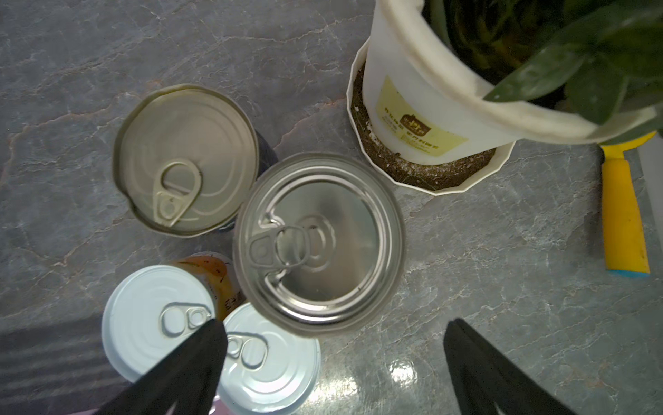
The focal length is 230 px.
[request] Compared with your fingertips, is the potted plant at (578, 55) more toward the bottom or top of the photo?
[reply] top
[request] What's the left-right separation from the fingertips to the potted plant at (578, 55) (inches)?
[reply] 3.1 inches right
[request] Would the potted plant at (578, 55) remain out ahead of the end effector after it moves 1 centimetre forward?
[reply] yes
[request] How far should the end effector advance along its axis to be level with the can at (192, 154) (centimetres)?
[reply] about 5.4 centimetres
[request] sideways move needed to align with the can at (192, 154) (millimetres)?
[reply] 73 millimetres left
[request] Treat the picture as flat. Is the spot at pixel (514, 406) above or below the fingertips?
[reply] below
